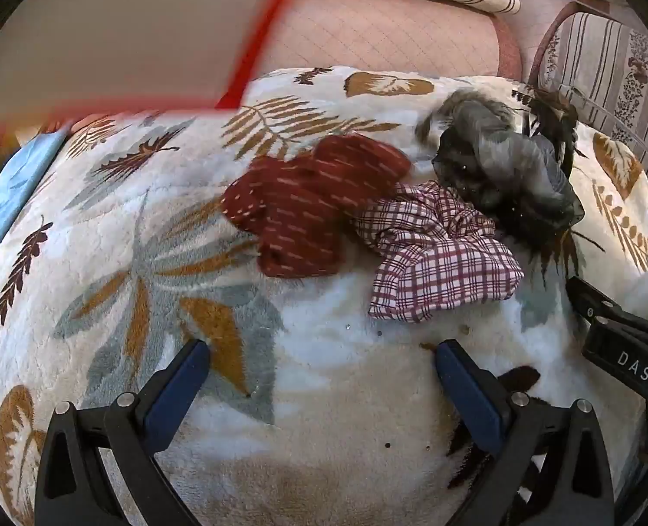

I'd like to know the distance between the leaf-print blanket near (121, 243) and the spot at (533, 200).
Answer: 9.3 inches
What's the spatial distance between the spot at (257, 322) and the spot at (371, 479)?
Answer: 3.1 inches
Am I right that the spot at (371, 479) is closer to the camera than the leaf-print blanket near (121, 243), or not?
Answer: yes
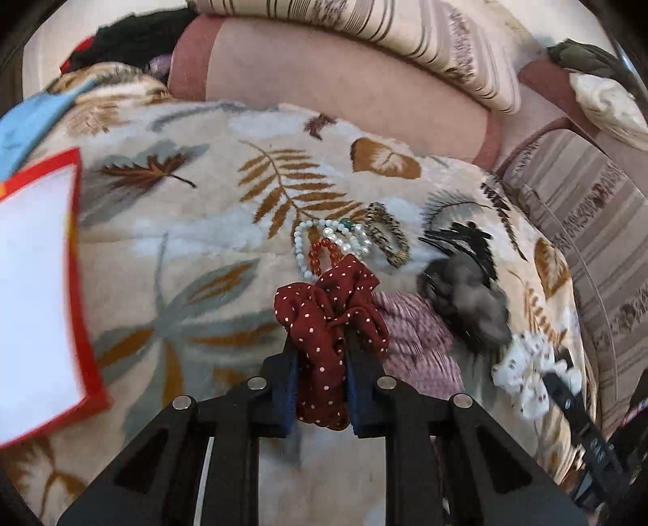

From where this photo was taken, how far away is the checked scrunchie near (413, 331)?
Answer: 6.0 inches
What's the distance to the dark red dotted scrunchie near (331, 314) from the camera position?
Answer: 4.5 inches
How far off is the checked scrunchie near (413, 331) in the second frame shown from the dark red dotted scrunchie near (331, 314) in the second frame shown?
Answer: 2.8 inches
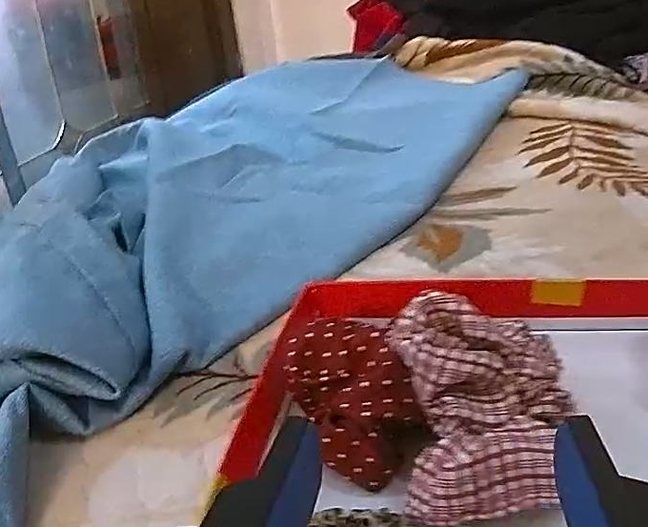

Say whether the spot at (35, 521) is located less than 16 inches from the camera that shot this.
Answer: yes
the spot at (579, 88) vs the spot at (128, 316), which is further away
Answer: the spot at (579, 88)
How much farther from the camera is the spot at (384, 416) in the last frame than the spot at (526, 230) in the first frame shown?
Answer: 3.3 inches
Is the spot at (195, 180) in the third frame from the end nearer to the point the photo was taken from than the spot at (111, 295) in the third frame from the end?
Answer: no
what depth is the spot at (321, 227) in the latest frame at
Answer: 15.3 inches
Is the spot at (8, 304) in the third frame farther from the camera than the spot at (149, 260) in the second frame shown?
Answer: yes
